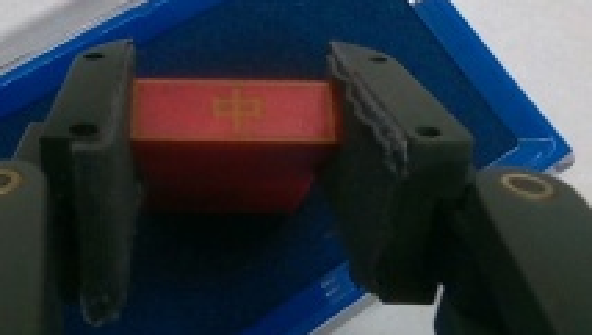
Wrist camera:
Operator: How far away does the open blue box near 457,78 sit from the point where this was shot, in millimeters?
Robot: 150
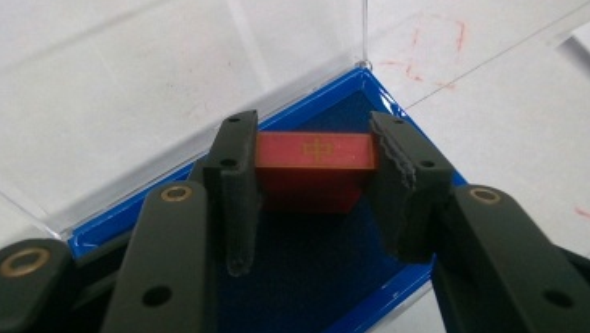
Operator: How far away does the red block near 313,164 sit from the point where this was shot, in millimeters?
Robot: 100
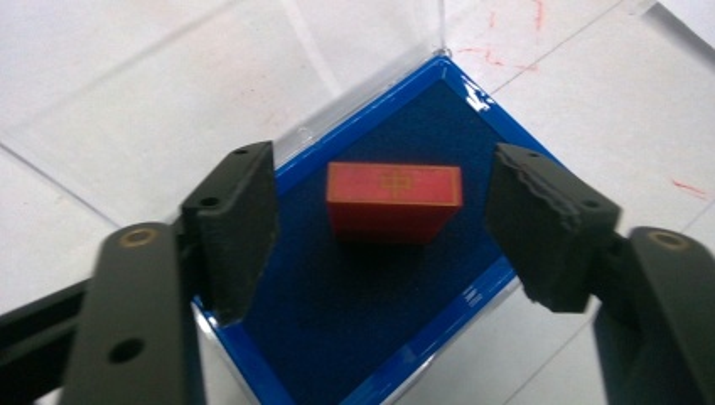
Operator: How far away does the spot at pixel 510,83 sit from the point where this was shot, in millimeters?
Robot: 166
